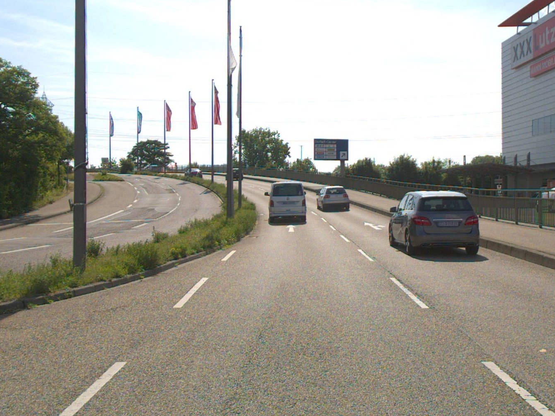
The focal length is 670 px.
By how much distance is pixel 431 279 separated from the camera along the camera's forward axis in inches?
434

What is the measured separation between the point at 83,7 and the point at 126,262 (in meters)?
4.30

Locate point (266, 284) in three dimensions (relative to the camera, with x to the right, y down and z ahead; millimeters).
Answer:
(-178, 1163, 10787)

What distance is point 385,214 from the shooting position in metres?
32.7

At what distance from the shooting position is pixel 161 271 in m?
12.1

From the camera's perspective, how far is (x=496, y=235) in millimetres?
17420

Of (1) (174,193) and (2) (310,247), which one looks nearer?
(2) (310,247)

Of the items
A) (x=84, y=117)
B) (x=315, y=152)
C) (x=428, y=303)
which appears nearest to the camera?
(x=428, y=303)

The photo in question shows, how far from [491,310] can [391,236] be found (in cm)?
1182

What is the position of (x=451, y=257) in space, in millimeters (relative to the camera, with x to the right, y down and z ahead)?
(3806, 1027, 14382)

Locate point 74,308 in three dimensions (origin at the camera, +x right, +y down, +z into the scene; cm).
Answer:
(-254, 119, 852)

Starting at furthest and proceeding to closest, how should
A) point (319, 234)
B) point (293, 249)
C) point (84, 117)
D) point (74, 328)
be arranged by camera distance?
1. point (319, 234)
2. point (293, 249)
3. point (84, 117)
4. point (74, 328)

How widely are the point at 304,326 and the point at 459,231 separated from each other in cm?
871

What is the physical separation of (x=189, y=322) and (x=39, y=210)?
3740cm

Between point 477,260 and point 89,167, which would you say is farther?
point 477,260

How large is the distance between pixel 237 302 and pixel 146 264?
390 centimetres

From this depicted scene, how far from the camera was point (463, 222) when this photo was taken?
15314 mm

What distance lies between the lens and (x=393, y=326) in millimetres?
7536

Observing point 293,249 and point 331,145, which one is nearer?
point 293,249

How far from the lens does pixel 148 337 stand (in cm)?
696

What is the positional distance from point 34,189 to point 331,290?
43759 millimetres

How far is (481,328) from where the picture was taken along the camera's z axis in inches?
288

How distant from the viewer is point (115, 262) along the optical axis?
11896 mm
